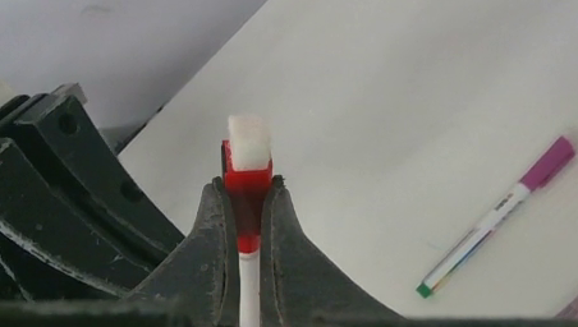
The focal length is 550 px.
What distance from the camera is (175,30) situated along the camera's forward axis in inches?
27.49

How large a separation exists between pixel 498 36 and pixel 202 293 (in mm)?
429

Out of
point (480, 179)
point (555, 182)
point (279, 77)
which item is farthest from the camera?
point (279, 77)

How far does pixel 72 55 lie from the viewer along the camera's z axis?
653 mm

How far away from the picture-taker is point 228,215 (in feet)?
0.392

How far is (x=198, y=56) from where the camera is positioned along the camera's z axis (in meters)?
0.734

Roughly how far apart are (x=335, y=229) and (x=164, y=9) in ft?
1.264

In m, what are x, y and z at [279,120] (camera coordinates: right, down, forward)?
(-0.011, -0.043, 0.549)

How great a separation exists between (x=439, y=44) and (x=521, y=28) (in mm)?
67

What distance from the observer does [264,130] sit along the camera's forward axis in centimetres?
13.4

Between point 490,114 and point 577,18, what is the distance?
0.097 metres

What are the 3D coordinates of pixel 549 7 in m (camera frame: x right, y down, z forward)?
(0.203, -0.123, 0.436)

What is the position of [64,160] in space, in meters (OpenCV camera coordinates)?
(-0.076, -0.001, 0.183)

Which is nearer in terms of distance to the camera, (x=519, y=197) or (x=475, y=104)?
(x=519, y=197)

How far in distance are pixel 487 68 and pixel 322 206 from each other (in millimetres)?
172

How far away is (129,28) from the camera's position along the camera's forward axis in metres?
0.669

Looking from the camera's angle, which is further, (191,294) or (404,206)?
(404,206)

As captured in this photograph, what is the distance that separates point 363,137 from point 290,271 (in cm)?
39.6

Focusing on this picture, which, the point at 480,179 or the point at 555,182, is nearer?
the point at 555,182

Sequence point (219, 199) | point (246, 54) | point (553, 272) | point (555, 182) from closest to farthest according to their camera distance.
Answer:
point (219, 199), point (553, 272), point (555, 182), point (246, 54)

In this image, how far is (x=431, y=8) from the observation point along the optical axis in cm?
50.4

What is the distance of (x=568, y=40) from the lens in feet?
1.356

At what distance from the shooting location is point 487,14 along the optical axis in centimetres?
46.5
